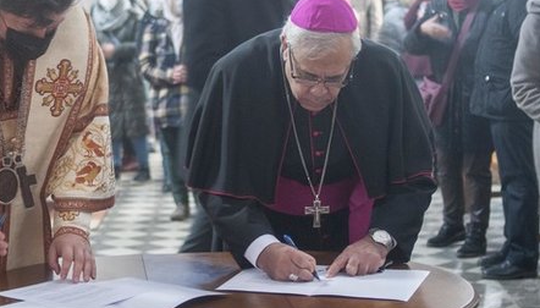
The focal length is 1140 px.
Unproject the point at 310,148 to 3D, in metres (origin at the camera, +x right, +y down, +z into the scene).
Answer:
(0.11, -0.01, 3.06)

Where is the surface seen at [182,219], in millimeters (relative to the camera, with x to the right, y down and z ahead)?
(-625, 468, 8112)

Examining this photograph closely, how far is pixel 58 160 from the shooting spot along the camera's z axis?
2.92 m

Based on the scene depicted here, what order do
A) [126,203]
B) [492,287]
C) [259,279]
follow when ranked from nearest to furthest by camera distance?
[259,279]
[492,287]
[126,203]

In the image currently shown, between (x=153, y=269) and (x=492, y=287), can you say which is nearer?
(x=153, y=269)

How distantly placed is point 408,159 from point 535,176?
319cm

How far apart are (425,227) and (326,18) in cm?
529

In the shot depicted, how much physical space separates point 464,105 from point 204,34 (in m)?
2.63

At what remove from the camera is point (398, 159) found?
304 cm

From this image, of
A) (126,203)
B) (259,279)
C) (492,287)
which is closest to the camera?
(259,279)

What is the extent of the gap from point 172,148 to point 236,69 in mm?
5357

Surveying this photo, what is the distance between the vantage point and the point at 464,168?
701cm

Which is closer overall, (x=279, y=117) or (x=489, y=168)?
(x=279, y=117)

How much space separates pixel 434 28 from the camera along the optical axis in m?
6.70

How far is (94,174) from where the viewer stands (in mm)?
2913

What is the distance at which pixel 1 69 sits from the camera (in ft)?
9.26

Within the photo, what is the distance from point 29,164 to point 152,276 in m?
0.43

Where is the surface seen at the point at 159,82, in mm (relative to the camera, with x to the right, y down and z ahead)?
(-797, -516, 8155)

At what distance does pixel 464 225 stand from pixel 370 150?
15.6 ft

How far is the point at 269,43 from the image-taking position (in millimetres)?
3112

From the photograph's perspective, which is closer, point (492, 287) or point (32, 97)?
point (32, 97)

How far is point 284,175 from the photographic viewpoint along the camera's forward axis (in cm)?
310

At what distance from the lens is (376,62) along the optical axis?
3089mm
